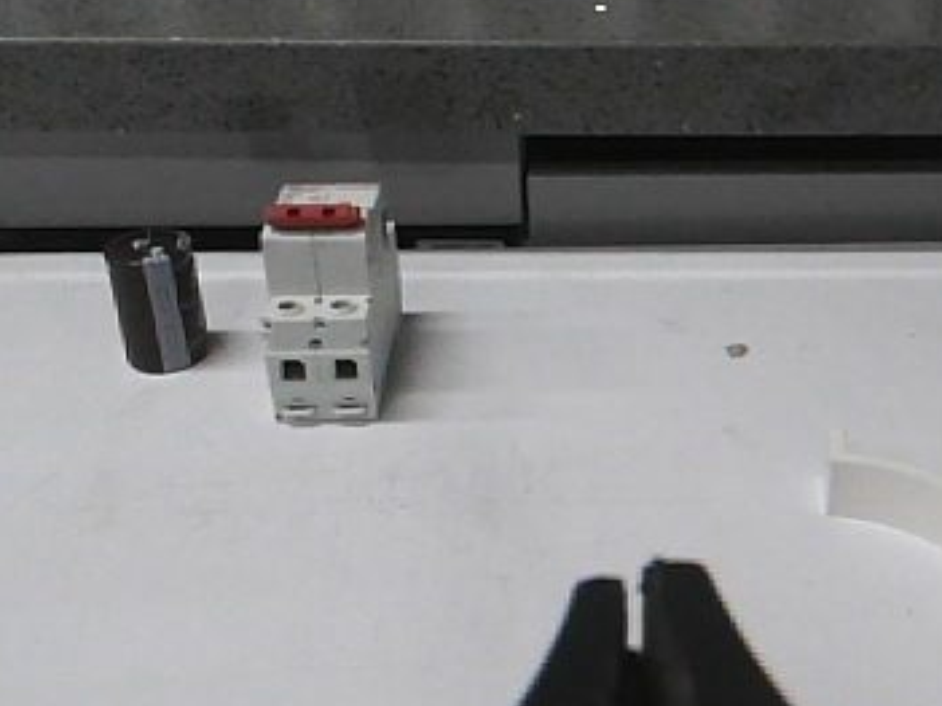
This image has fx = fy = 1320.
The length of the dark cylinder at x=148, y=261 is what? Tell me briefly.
Around 5.2 cm, longest side.
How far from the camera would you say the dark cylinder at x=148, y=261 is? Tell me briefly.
About 47.4 cm from the camera.
